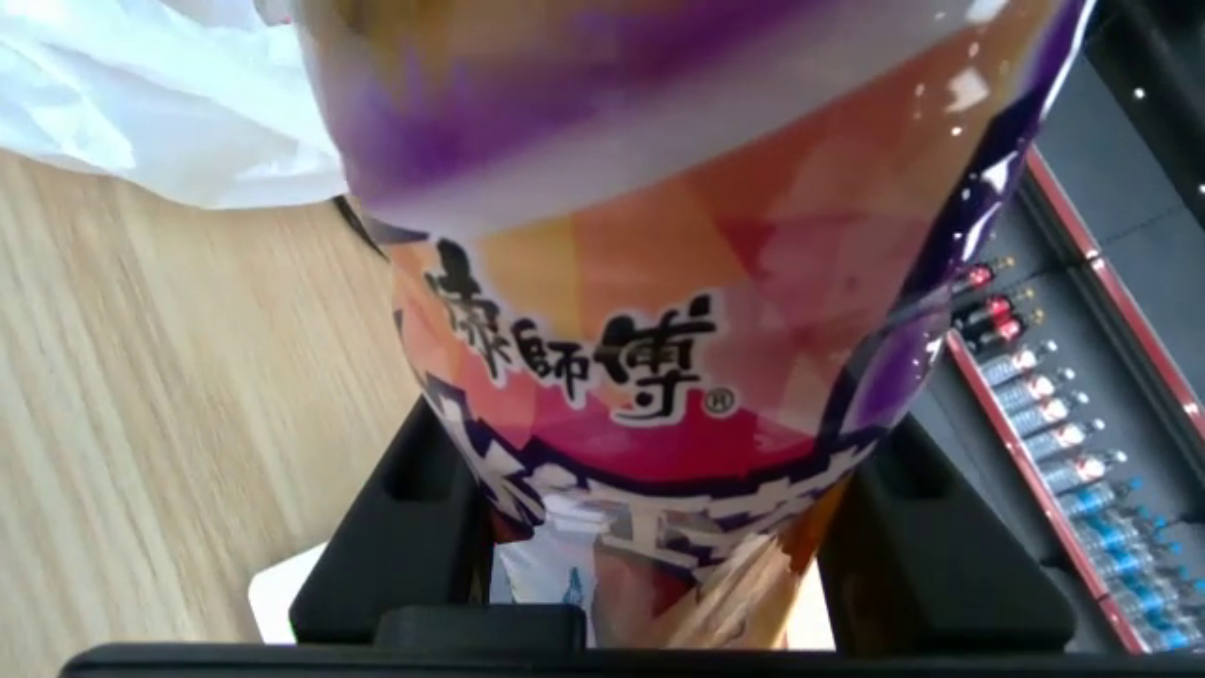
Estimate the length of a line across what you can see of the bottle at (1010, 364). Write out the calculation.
Real span ≈ 22.2 cm
Endpoints: (983, 378), (1054, 344)
Span in pixels = √((1054 − 983)² + (378 − 344)²) = 79 px
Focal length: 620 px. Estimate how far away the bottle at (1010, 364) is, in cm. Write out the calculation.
Distance from the camera = focal length × real span / span in pixels = 620 × 22.2 / 79 = 174.2 cm
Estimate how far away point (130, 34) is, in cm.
13.3
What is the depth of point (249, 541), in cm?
15.9
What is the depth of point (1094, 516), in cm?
162.2
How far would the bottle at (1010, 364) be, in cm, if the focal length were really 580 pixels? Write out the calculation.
Distance from the camera = focal length × real span / span in pixels = 580 × 22.2 / 79 = 163.0 cm
